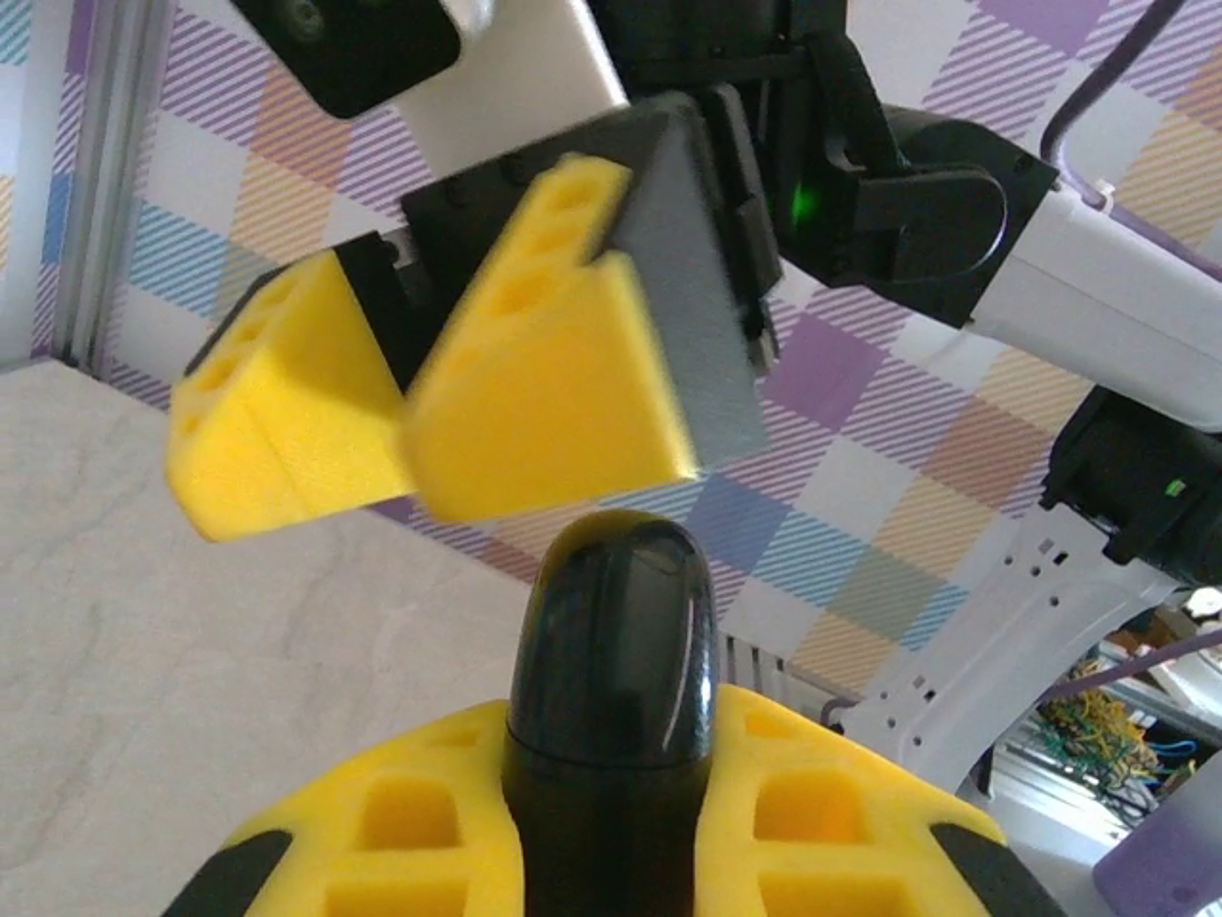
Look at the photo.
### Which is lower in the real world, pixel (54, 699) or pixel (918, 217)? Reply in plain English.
Of pixel (54, 699) and pixel (918, 217), pixel (54, 699) is lower.

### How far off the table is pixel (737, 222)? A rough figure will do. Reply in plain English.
Pixel (737, 222) is 16 inches above the table.

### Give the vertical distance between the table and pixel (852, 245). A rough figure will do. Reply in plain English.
Relative to the table, the height of pixel (852, 245) is 16 inches.

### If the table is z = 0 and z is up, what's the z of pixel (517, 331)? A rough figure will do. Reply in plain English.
Relative to the table, the height of pixel (517, 331) is 15 inches.

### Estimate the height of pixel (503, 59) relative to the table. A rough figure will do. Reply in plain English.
Pixel (503, 59) is 16 inches above the table.

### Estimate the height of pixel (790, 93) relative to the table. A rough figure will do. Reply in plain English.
Relative to the table, the height of pixel (790, 93) is 17 inches.

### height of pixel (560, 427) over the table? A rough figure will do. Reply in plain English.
Pixel (560, 427) is 15 inches above the table.

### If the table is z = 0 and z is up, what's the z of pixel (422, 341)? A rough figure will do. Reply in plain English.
Pixel (422, 341) is 14 inches above the table.

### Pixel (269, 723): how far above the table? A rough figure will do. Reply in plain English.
Pixel (269, 723) is 0 inches above the table.

